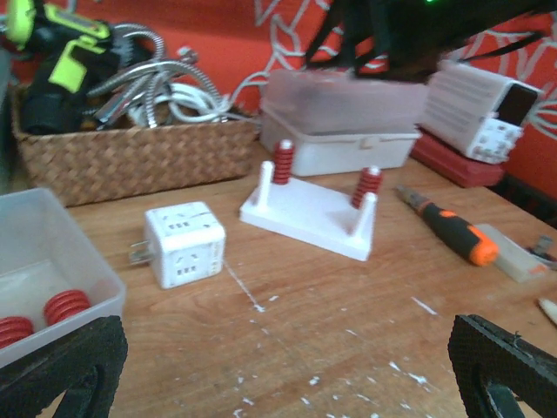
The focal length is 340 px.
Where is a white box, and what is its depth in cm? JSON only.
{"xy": [345, 152], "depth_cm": 54.3}
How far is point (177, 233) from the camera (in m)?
0.283
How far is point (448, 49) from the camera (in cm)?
27.6
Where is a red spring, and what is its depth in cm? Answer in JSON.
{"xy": [68, 302], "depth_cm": 23.9}
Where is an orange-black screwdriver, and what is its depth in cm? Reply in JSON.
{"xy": [461, 235], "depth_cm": 42.9}
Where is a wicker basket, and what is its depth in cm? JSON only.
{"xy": [88, 167], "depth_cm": 35.3}
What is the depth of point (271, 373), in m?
0.257
